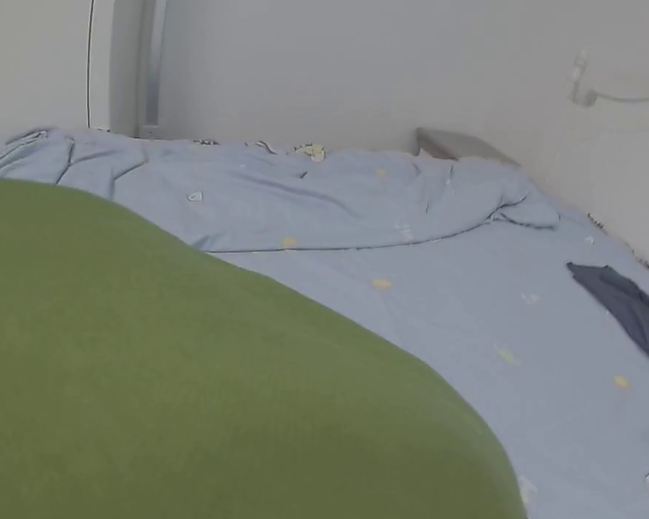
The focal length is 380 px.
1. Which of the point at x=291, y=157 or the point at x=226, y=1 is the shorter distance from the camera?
point at x=291, y=157
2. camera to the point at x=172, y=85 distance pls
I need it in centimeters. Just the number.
145.0
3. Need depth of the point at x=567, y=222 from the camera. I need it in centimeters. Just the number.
109.5
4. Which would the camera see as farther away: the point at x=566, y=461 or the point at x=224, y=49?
point at x=224, y=49
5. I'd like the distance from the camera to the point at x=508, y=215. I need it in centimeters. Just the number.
99.2
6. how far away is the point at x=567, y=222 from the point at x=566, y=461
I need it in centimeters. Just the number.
98.1
